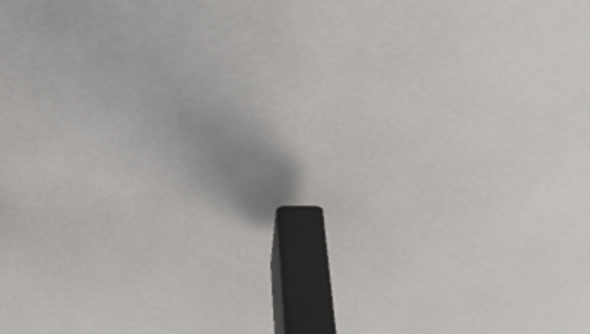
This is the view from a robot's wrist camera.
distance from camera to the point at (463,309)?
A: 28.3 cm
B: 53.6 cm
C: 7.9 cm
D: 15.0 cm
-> D: 15.0 cm
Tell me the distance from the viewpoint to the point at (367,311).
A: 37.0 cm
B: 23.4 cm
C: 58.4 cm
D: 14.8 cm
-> D: 14.8 cm
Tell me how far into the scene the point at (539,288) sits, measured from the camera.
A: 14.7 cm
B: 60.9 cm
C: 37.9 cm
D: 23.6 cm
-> A: 14.7 cm
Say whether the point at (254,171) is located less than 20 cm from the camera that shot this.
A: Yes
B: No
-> A: Yes
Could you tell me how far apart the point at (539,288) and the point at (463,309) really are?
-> 1.2 cm
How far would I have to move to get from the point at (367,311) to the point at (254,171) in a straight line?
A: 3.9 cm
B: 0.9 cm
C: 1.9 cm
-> A: 3.9 cm
